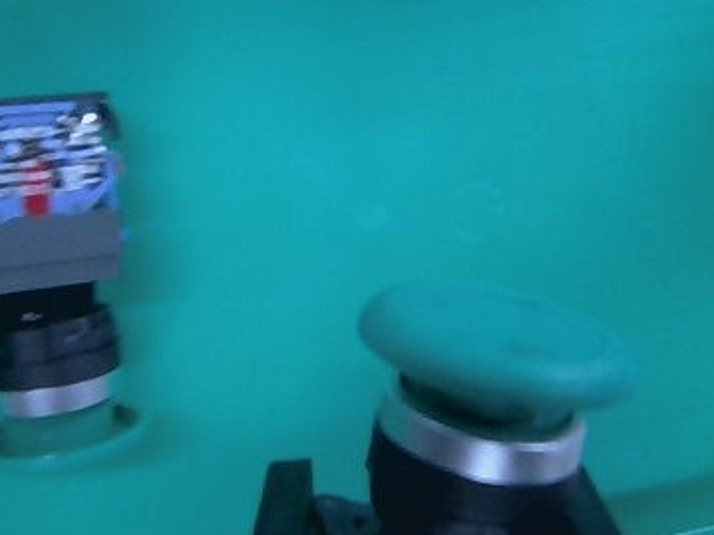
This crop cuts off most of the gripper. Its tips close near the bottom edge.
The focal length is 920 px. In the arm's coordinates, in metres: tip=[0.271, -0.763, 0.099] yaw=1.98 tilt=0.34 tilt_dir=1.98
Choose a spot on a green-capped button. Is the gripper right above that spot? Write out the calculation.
Green-capped button: at (516, 358)
Spot straight below the gripper: (290, 379)
Offset right in the image ≈ 0.000 m
Offset up in the image ≈ 0.038 m
Image right, in the arm's axes = (cos(yaw), sin(yaw)) = (cos(1.98), sin(1.98)) = (-0.398, 0.917)
Image up, in the arm's axes = (-sin(yaw), cos(yaw)) = (-0.917, -0.398)
Move = offset right * image right + offset up * image up = 0.000 * (-0.398, 0.917) + 0.038 * (-0.917, -0.398) = (-0.035, -0.015) m
Target = tip + move = (0.271, -0.763) + (-0.035, -0.015) = (0.236, -0.778) m
Distance to move = sqrt((-0.035)^2 + (-0.015)^2) = 0.038 m
Lined up (within 0.02 m)? 0.038 >= 0.02, so no
